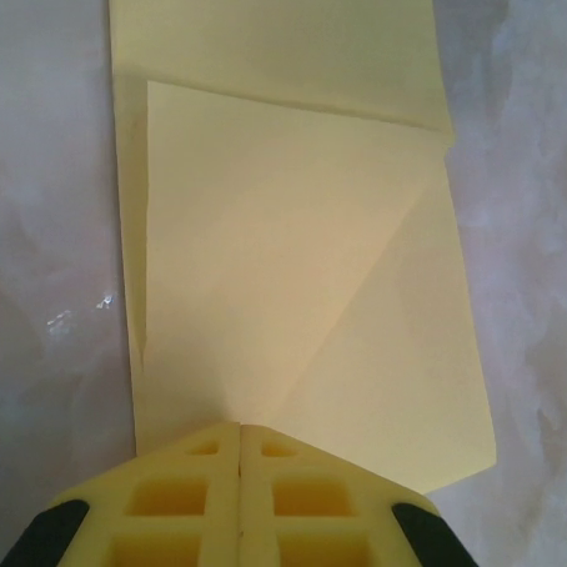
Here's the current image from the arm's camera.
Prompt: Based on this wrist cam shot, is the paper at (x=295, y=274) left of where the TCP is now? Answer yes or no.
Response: no

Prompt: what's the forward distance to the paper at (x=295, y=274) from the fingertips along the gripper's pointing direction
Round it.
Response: 0.03 metres

